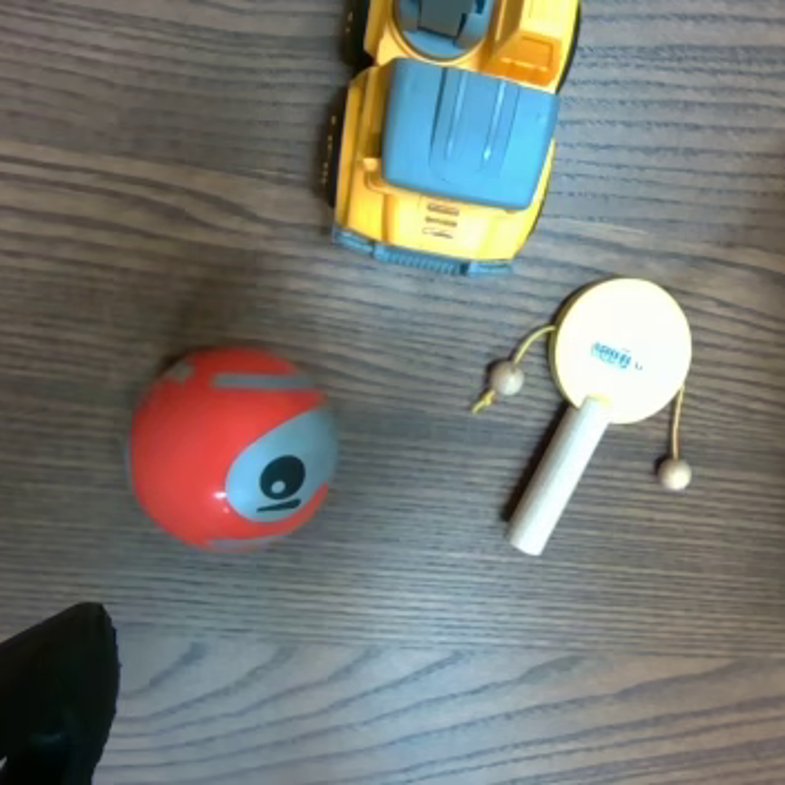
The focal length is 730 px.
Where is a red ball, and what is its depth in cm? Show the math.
Location: (235, 435)
Edges: (130, 449), (335, 449)
Apparent size = 335 - 130 = 205 px
Real size ≈ 5.3 cm
Distance = focal length · real size / apparent size = 730 · 5.3 / 205 = 18.9 cm
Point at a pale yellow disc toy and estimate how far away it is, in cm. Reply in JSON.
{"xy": [621, 346], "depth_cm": 24.8}
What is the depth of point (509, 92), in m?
0.164
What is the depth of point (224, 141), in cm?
21.9
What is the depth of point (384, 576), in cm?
26.2
